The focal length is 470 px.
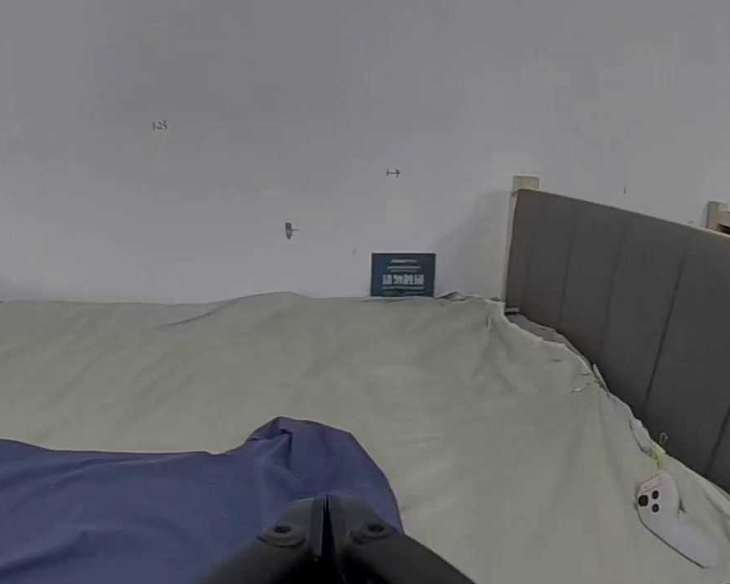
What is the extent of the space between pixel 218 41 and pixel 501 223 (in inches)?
35.81

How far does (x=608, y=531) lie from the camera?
1.419 ft

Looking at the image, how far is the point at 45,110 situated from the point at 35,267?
0.453m

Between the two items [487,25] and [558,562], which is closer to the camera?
[558,562]

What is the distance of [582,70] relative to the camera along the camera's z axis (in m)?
1.182

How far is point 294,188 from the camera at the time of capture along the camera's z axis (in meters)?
1.187

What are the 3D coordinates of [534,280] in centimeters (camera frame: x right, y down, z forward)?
(38.9, -2.6, 103.0)

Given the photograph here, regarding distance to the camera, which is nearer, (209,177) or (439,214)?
(209,177)

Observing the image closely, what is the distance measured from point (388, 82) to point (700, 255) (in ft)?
2.863

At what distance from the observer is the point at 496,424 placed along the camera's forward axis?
0.636m

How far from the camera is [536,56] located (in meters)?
1.159

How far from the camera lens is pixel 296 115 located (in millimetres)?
1135

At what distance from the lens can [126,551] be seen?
384 mm

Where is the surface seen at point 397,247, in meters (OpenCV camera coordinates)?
(0.088, -0.122, 1.266)

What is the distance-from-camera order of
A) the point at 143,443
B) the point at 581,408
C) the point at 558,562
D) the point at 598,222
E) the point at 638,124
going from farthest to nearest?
the point at 638,124, the point at 598,222, the point at 581,408, the point at 143,443, the point at 558,562

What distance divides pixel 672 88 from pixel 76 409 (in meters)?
1.777

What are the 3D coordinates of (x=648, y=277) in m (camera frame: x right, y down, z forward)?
(0.438, -0.023, 0.640)

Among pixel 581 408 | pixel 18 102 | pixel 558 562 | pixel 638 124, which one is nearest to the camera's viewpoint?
pixel 558 562

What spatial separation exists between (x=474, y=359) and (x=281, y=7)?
967 millimetres

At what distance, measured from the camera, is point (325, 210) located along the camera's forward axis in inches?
47.82

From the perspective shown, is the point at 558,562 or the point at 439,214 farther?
the point at 439,214

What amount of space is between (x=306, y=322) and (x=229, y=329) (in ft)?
0.553

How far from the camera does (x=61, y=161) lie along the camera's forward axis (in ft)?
3.509
